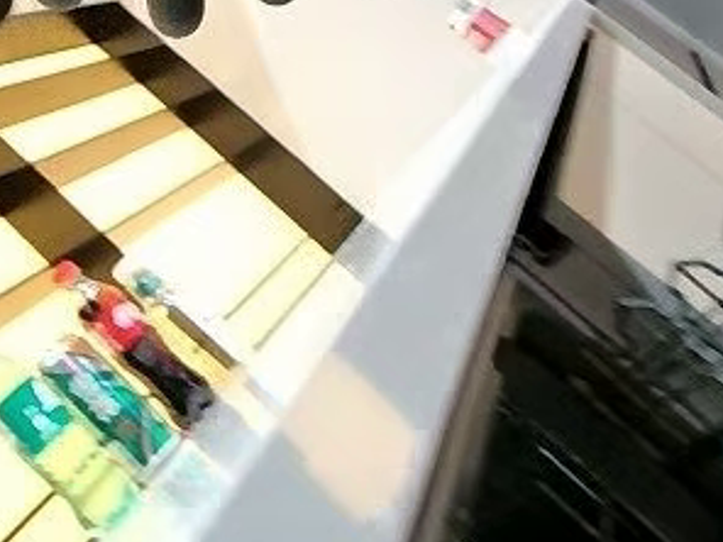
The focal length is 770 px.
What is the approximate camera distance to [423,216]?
1.104 feet

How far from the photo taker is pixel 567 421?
0.47 metres

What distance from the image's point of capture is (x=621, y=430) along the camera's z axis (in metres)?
0.47

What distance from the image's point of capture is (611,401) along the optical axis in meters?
0.47

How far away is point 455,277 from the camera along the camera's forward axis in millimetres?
309

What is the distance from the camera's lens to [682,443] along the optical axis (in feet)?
1.53

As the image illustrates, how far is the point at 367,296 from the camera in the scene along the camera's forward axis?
26.6cm

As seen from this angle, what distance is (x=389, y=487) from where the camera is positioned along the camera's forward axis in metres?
0.21
